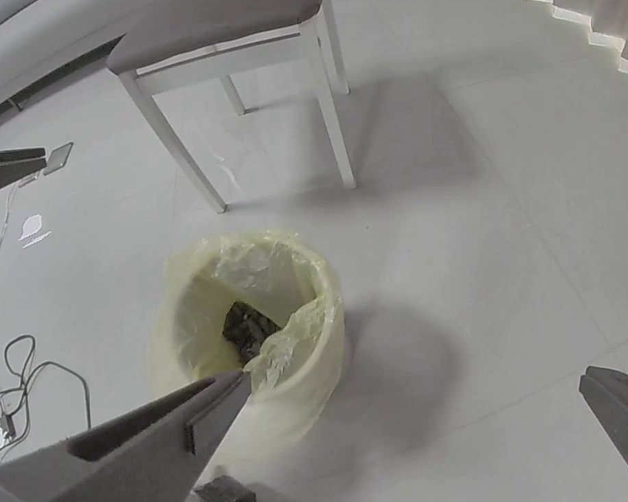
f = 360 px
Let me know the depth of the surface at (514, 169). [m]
I'd say 0.72 meters.
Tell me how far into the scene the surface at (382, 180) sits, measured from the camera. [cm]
I'd say 81 centimeters.
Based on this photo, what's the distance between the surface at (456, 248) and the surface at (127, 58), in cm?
69 centimeters or so.
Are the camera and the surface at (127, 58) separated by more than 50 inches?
no
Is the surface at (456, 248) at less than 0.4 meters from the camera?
no
